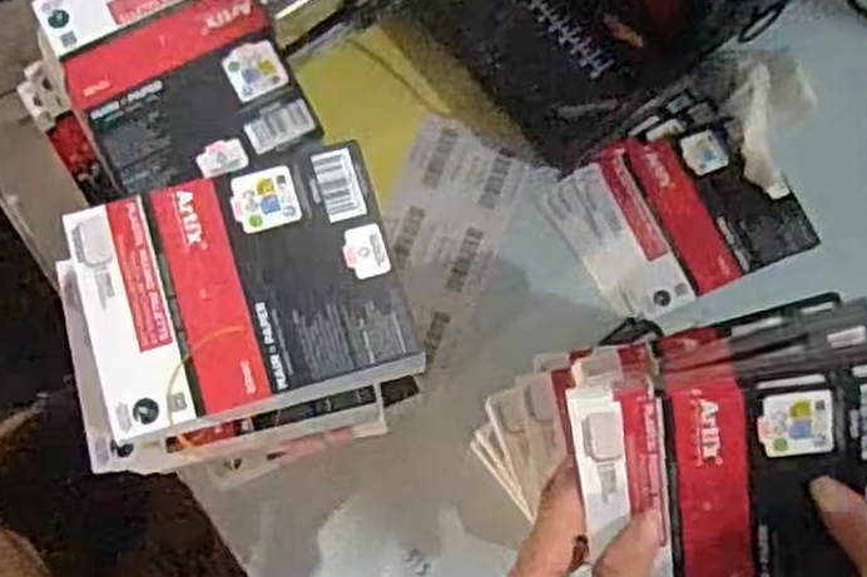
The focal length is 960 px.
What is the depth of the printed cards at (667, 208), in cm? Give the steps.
Endpoints: (614, 311), (793, 192)
True size ≈ 13.7 cm
Apparent size = sqrt((793 - 614)^2 + (311 - 192)^2) = 215 px
Depth = focal length * true size / apparent size = 960 * 13.7 / 215 = 61.2 cm
